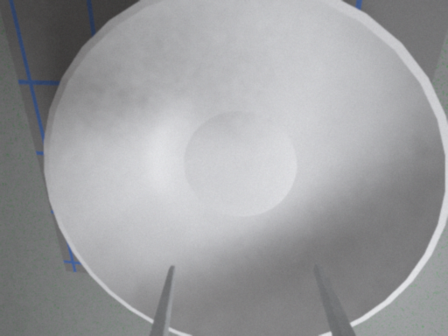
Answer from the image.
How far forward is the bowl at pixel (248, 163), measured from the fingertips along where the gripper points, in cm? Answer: Estimated 8.4 cm.
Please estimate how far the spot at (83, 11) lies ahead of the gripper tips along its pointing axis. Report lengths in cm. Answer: Looks like 12.8 cm.
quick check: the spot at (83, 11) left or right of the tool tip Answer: Going by the photo, left.
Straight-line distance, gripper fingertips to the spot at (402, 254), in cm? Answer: 8.8 cm.
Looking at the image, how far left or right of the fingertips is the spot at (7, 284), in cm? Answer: Just about 22.9 cm to the left.
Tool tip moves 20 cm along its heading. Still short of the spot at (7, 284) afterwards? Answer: no
